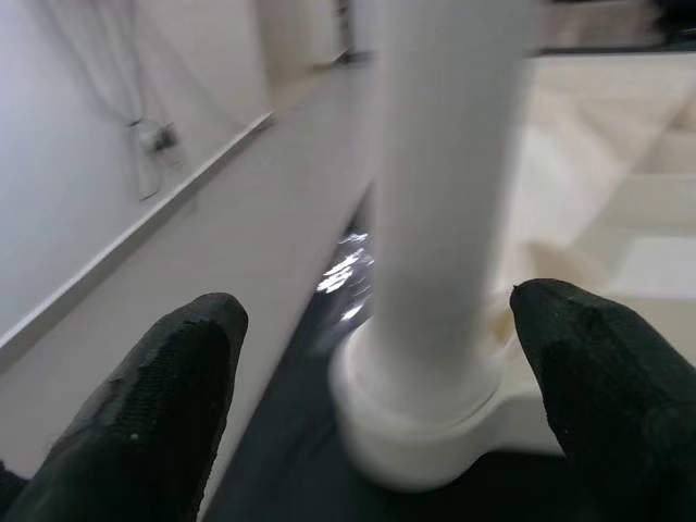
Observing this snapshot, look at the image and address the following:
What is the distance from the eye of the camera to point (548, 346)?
8.0 cm

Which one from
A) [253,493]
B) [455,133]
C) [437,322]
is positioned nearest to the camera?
[455,133]

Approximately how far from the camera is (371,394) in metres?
0.135

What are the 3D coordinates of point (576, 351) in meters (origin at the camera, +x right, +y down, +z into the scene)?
(0.036, 0.015, 0.073)

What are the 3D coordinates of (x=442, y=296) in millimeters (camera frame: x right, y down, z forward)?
(21, 10, 111)

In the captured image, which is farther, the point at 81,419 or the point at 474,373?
the point at 474,373

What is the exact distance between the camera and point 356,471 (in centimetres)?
16.3

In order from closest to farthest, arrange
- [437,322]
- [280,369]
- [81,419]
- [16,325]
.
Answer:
1. [81,419]
2. [437,322]
3. [280,369]
4. [16,325]

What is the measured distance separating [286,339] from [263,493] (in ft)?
0.253

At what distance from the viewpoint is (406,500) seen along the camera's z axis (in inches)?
6.01

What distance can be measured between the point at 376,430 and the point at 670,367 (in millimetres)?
90

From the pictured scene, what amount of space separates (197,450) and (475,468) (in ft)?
0.390

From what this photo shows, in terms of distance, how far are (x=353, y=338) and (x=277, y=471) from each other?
0.066 metres

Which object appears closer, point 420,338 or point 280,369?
point 420,338

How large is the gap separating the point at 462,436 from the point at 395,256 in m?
0.067

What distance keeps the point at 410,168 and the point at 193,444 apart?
0.065 m

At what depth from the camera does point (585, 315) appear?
0.076 metres

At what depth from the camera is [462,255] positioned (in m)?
0.105

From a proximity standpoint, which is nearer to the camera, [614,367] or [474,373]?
[614,367]

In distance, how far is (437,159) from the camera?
0.091 meters

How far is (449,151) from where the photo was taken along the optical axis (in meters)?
0.090

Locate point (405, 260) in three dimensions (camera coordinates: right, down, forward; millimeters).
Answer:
(11, 1, 105)

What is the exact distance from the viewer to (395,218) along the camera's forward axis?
0.101m
